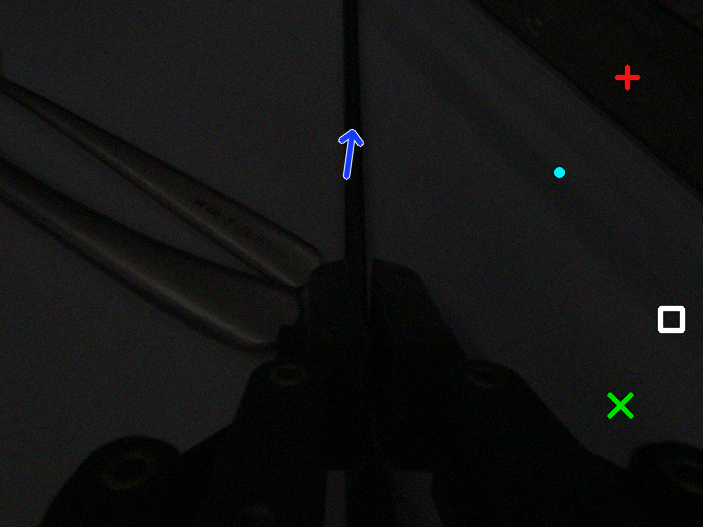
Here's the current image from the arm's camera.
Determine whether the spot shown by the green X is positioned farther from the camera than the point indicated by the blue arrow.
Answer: No.
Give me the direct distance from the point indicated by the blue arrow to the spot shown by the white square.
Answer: Approx. 8.9 cm.
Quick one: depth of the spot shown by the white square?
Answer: Approx. 11.1 cm.
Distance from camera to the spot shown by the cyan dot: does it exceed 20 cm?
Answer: No.
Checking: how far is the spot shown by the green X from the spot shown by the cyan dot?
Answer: Approx. 5.9 cm.
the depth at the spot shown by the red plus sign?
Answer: Approx. 12.5 cm.
